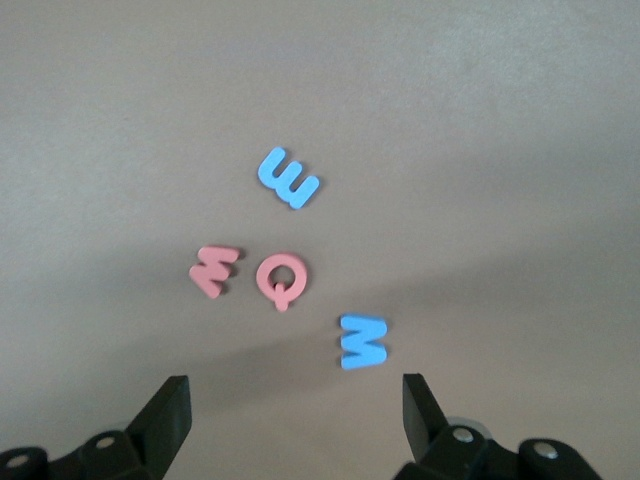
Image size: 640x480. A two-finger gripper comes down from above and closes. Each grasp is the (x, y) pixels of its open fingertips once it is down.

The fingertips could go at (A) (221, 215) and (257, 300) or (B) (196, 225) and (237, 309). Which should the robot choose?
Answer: B

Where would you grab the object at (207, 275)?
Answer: [[183, 250], [244, 281]]

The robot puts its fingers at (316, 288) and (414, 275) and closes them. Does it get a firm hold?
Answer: No

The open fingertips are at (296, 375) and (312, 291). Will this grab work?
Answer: No

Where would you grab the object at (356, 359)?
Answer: [[324, 339], [400, 338]]

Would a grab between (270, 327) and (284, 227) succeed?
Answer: Yes

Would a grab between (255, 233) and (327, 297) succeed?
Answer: Yes

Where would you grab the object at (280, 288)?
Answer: [[243, 284], [323, 268]]

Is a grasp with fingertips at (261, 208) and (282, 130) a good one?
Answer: Yes

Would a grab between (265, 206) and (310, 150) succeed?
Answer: Yes

